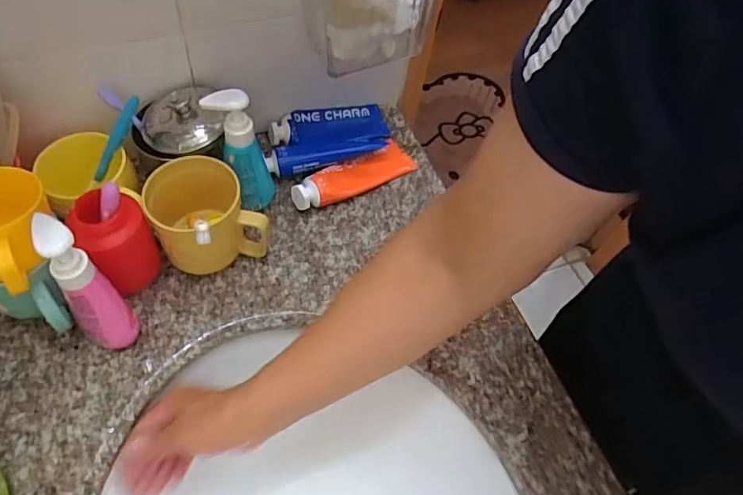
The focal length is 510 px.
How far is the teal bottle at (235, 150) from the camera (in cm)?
49.7
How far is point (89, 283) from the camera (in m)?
0.389
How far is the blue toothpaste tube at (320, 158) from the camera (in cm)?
58.4
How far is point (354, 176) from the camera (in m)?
0.559
